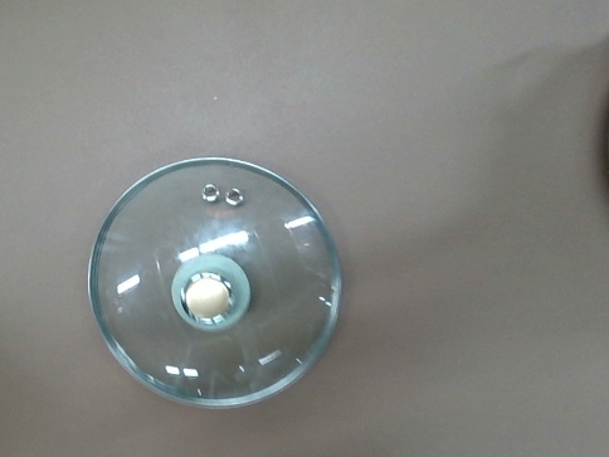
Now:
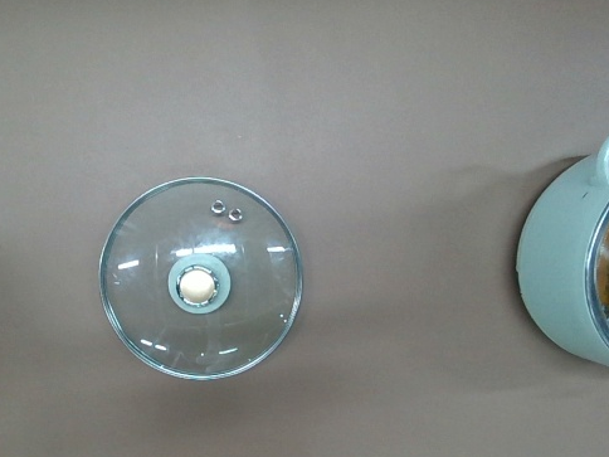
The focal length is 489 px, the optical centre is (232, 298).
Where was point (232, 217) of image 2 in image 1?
[230, 200]
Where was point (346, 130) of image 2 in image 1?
[347, 51]
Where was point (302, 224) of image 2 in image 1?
[320, 186]
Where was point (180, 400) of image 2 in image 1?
[225, 431]
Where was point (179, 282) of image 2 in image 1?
[184, 298]
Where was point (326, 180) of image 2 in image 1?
[337, 123]
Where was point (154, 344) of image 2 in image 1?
[181, 369]
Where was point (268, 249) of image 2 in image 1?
[286, 226]
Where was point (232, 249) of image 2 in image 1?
[240, 240]
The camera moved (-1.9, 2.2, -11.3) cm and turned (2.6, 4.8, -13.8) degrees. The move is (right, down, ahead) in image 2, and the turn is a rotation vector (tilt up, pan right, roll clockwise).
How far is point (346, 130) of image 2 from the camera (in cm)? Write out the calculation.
In image 1: (347, 51)
Lens distortion: small
Corrected for the turn = (347, 51) rotated by (-2.6, -4.8, 13.8) degrees = (353, 111)
Parallax in y = 111 - 130 = -19 px
Pixels from centre = 111 - 298 = -187 px
Depth = (focal length * move down - pixels from centre * move ahead) / parallax = (489 * 2.2 - (-187) * (-11.3)) / (-19) = (1075.8 - 2113.1) / (-19) = -1037.3 / (-19) = 54.6 cm
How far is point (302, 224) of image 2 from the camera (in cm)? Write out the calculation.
In image 1: (320, 186)
Lens distortion: small
Corrected for the turn = (320, 186) rotated by (-2.6, -4.8, 13.8) degrees = (299, 229)
Parallax in y = 229 - 224 = 5 px, too small to triangulate
Depth by eye ≈ 56.9 cm
